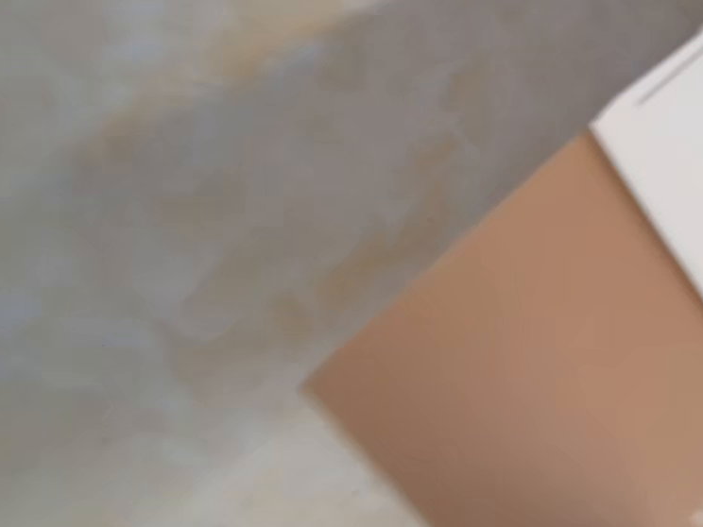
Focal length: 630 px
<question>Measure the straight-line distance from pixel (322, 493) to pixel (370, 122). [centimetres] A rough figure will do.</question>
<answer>8 centimetres</answer>
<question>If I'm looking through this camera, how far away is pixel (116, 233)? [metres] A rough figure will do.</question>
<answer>0.16 metres</answer>
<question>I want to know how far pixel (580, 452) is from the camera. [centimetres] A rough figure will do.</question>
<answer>9 centimetres</answer>
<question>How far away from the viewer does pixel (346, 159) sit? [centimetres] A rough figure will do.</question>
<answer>15 centimetres</answer>
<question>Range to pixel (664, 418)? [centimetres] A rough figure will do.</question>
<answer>9 centimetres</answer>
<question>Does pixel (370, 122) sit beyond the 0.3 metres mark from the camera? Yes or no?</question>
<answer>No</answer>
